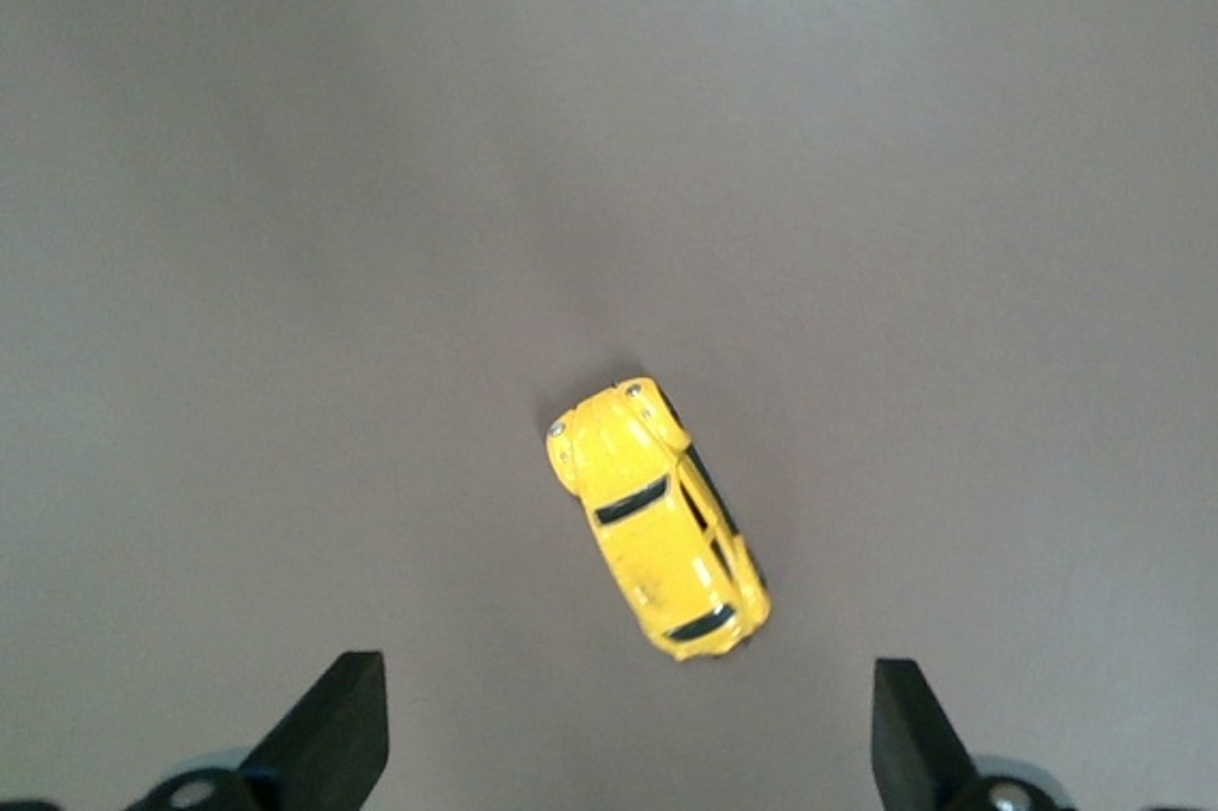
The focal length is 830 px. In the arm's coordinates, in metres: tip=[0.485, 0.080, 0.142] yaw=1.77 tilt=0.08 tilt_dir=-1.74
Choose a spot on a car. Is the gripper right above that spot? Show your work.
Car: pixel (661, 548)
Going straight down, the gripper lands at: (680, 524)
Gap right in the image ~ -0.006 m
Gap up in the image ~ -0.008 m
Image right, in the arm's axes = (cos(yaw), sin(yaw)) = (cos(1.77), sin(1.77)) = (-0.198, 0.980)
Image up, in the arm's axes = (-sin(yaw), cos(yaw)) = (-0.980, -0.198)
Move = gap right * image right + gap up * image up = -0.006 * (-0.198, 0.980) + (-0.008) * (-0.980, -0.198) = (0.009, -0.004) m
Goal = tip + move = (0.485, 0.080) + (0.009, -0.004) = (0.494, 0.076) m
Distance to move = sqrt(0.009**2 + (-0.004)**2) = 0.010 m
Lined up (within 0.02 m)? 0.010 < 0.02, so yes
